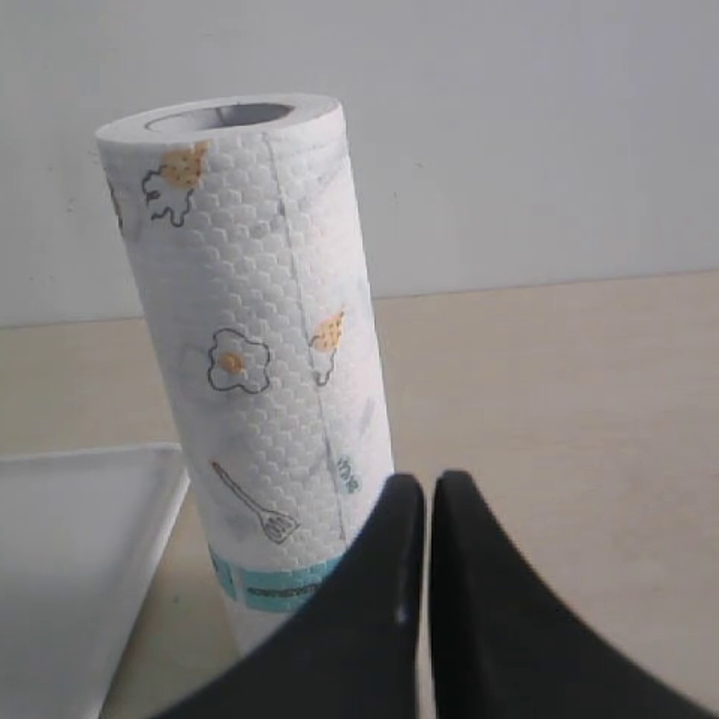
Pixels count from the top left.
For the tray at x=62, y=532 to end up at the embossed roll, does it shift right or left? Answer: right
With respect to the picture, does the tray at x=62, y=532 head down or up to reach the embossed roll? Answer: up
With the tray at x=62, y=532 as the destination, does the embossed roll travel closer to the camera or farther from the camera? Answer: farther
